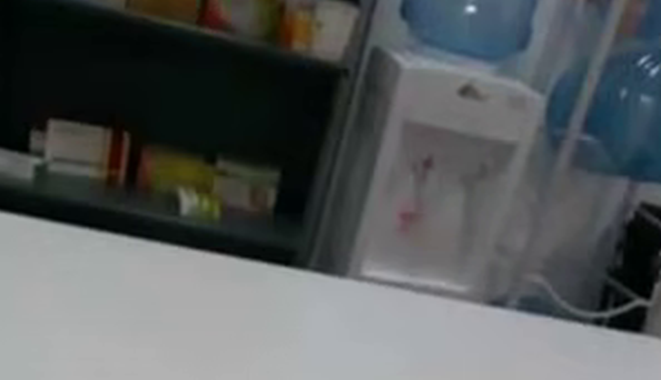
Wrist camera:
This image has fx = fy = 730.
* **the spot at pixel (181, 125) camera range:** 1.72 m
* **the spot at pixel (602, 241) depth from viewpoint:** 1.95 m
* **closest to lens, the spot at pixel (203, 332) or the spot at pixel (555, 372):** The spot at pixel (203, 332)
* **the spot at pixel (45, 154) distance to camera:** 1.59 m
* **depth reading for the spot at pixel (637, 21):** 1.52 m
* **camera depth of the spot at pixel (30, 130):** 1.69 m
